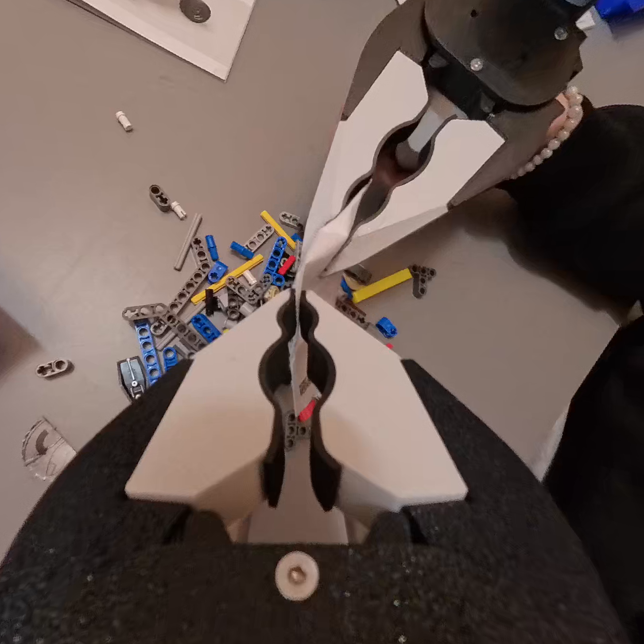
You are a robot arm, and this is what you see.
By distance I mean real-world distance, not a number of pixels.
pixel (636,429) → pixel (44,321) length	45.5 cm
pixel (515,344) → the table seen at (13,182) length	37.5 cm
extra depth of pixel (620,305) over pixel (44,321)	19.2 cm
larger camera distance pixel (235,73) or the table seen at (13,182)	Pixel (235,73)
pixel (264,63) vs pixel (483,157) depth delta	9.7 cm
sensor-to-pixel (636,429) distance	32.6 cm
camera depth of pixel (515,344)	31.9 cm
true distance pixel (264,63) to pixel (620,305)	39.8 cm
